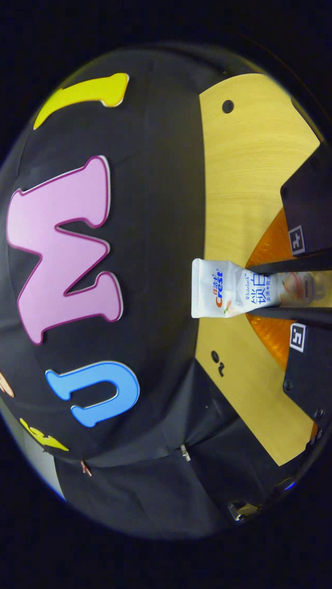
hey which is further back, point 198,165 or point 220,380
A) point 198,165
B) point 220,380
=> B
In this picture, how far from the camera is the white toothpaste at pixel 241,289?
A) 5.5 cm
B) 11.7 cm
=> B
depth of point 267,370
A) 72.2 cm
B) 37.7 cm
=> B
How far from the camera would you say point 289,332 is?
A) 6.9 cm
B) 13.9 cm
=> A
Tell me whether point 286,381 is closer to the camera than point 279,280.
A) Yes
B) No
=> A
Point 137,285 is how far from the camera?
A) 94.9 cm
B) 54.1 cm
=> B
